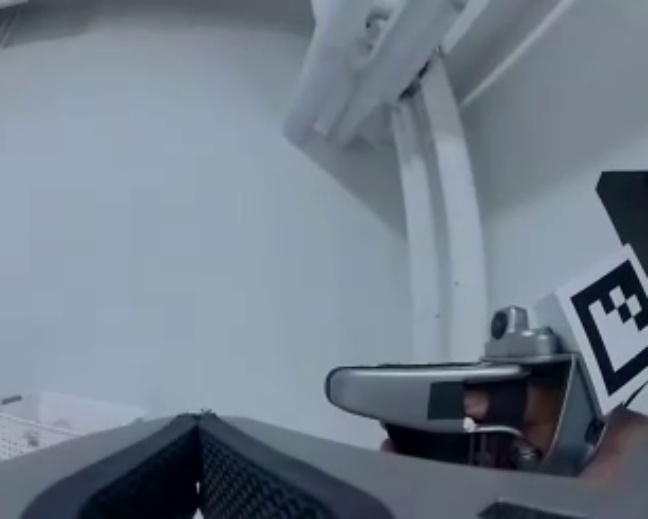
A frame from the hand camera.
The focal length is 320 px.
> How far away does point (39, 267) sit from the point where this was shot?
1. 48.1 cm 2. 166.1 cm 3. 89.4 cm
3
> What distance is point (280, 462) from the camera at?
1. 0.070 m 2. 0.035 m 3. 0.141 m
1
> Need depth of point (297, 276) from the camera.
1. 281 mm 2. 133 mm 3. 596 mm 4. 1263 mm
4
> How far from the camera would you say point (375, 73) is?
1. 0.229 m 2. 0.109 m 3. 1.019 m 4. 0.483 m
3
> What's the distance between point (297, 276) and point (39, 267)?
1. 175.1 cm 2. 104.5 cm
2
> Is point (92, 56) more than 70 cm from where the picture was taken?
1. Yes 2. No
1
